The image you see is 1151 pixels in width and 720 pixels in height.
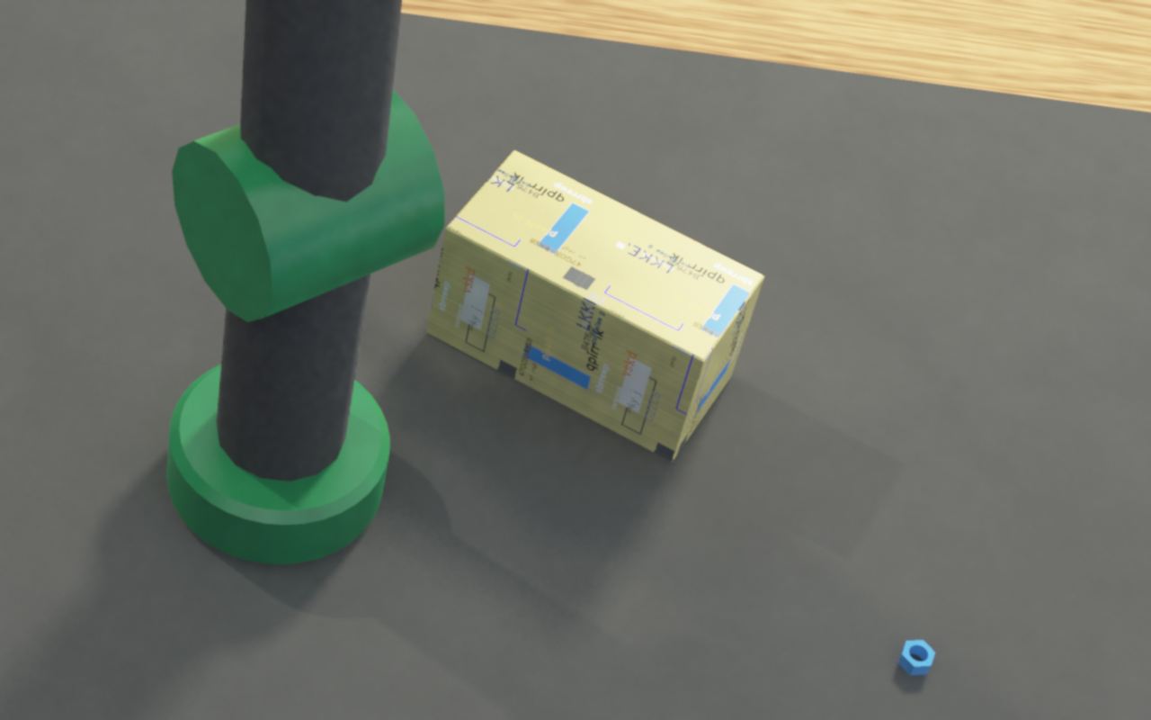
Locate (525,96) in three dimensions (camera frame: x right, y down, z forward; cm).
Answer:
(-2.5, -13.3, 117.7)

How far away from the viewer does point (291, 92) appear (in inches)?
31.29

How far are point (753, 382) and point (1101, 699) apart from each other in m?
0.212

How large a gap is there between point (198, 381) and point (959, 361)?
364 millimetres

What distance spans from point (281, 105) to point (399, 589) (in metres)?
0.247

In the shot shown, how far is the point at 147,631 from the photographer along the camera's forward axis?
0.931 metres

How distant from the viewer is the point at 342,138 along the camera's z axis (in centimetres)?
81.2

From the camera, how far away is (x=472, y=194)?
3.689ft

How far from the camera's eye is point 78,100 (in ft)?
3.679

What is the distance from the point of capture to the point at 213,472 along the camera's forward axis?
0.945 metres

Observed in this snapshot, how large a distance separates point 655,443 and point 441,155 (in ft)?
0.659

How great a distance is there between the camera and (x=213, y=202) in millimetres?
841

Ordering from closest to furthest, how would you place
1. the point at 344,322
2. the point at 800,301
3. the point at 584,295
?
1. the point at 344,322
2. the point at 584,295
3. the point at 800,301

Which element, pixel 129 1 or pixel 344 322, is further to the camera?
pixel 129 1

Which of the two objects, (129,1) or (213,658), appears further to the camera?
(129,1)

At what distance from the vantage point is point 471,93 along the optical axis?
1172 mm

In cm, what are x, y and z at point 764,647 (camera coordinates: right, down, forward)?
(7.9, 12.0, 97.7)
